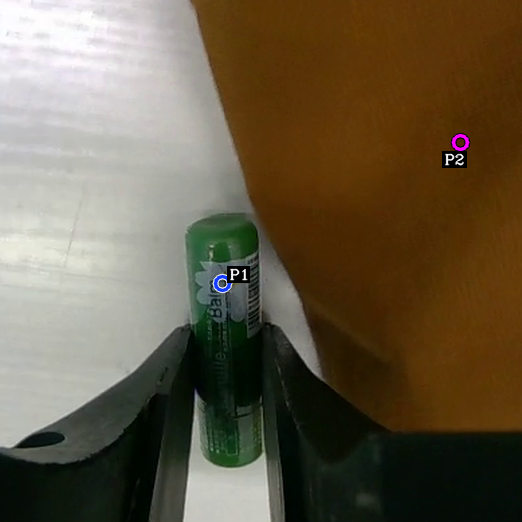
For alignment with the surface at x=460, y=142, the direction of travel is right.
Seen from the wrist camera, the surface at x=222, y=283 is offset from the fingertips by 1 mm left.
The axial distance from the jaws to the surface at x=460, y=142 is 15 mm.
